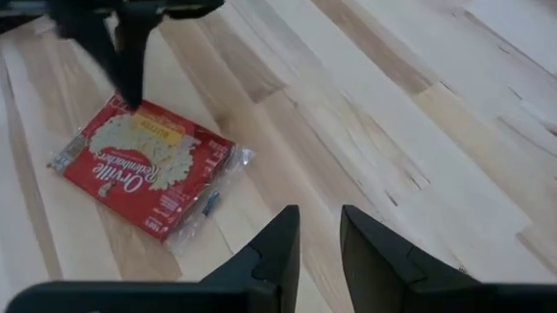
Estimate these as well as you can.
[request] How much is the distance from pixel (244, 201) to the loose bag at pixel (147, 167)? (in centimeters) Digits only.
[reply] 10.0
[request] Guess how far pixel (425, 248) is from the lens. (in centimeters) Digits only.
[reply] 24.4
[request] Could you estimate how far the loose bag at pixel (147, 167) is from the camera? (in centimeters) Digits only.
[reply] 30.3
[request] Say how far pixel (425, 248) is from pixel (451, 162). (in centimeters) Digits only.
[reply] 8.4
